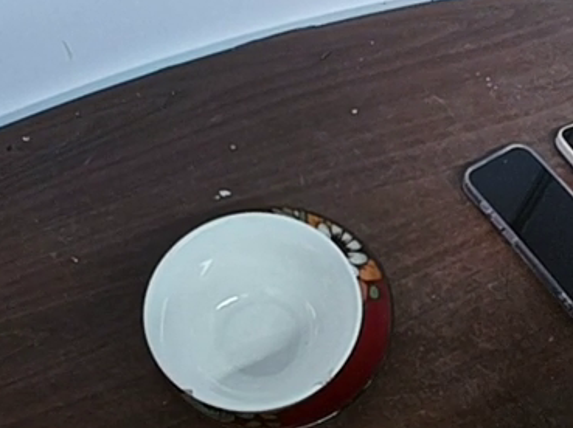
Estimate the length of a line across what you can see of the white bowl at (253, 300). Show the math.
True size: about 11.7 cm
Opposite edges: (143, 312), (361, 312)
Size in pixels = 361 - 143 = 218 px
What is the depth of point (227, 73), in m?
0.489
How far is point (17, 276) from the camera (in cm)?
36.1
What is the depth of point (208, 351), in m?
0.297
